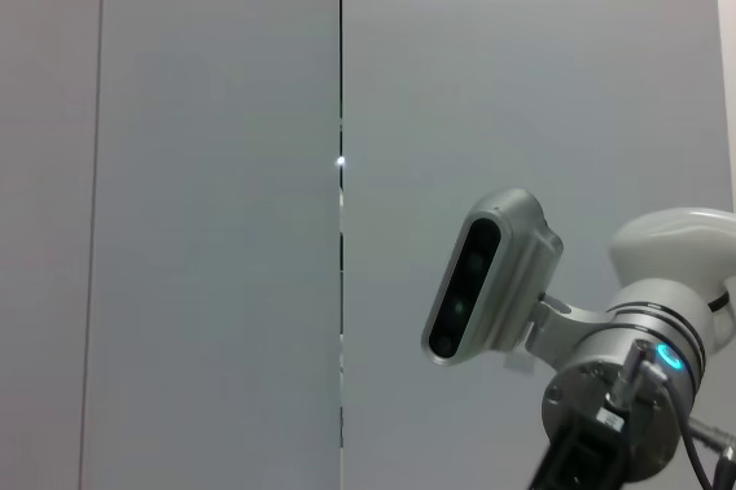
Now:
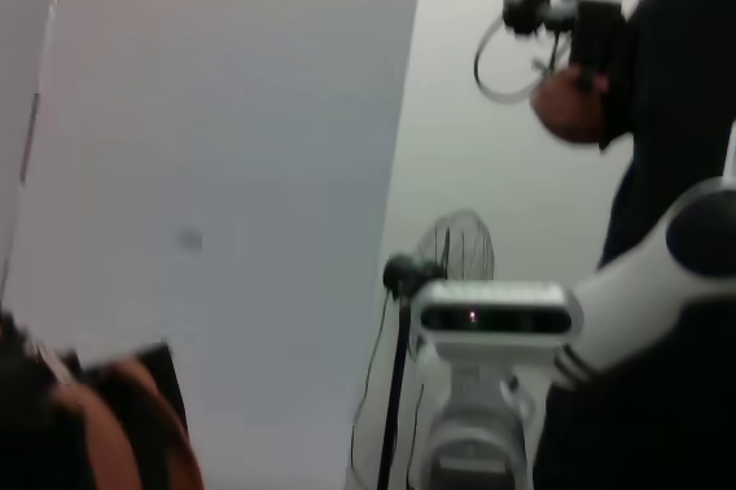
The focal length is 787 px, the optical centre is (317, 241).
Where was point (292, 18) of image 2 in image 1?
[581, 95]
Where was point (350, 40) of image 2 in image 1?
[652, 102]
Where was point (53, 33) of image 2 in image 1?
[348, 166]
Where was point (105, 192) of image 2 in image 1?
[422, 307]
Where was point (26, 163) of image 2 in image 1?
[344, 293]
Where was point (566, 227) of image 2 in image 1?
out of view
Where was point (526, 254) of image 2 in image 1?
out of view
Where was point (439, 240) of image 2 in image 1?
out of view
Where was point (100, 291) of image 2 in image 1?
[435, 407]
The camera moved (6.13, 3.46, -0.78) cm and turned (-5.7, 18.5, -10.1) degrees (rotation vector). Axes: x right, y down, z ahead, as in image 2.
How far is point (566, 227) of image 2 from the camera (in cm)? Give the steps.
In image 1: out of view, so can't triangulate
Estimated depth: about 257.1 cm
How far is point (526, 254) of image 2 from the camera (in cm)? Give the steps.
In image 1: out of view, so can't triangulate
Estimated depth: about 257.2 cm
